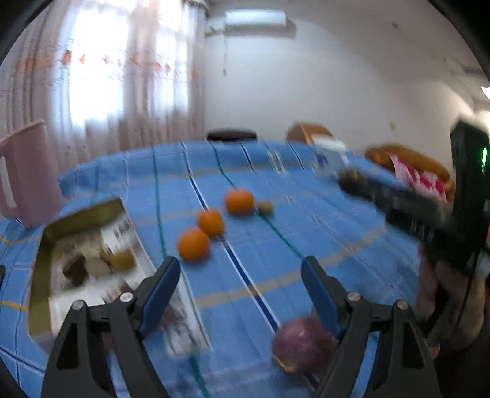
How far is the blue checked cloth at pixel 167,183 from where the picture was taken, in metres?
roughly 0.386 metres
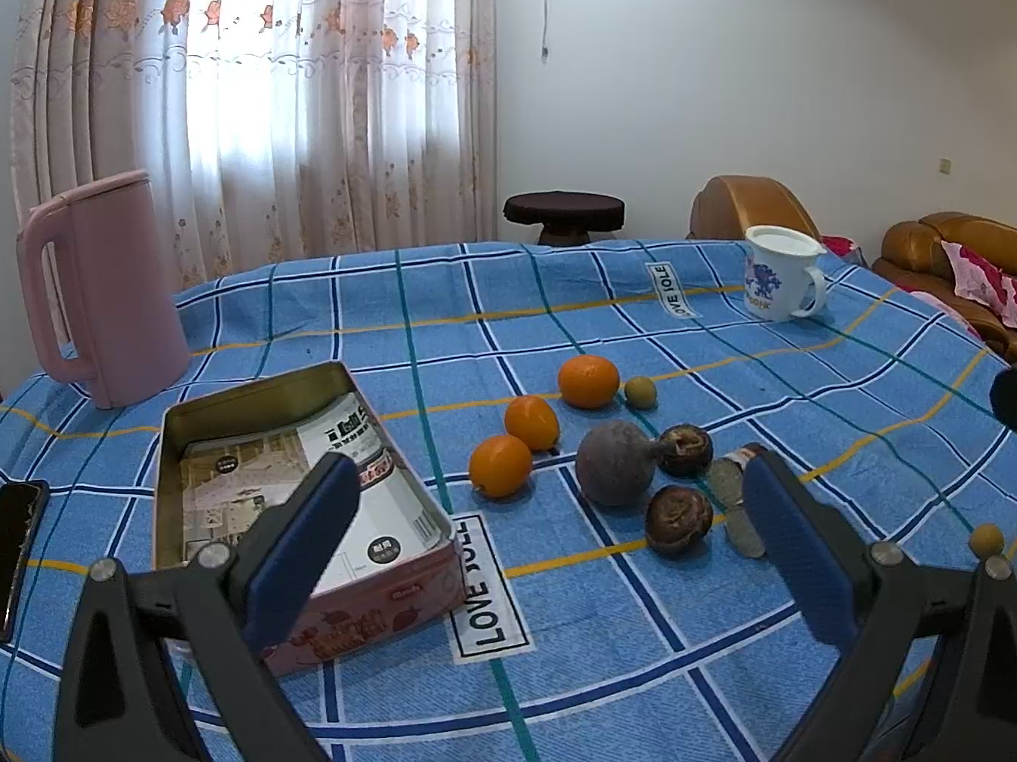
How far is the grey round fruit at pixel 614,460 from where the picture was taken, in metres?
roughly 0.242 metres
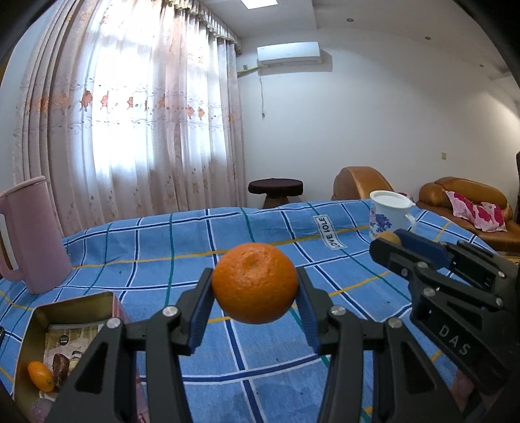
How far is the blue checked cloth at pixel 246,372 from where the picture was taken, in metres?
roughly 0.144 metres
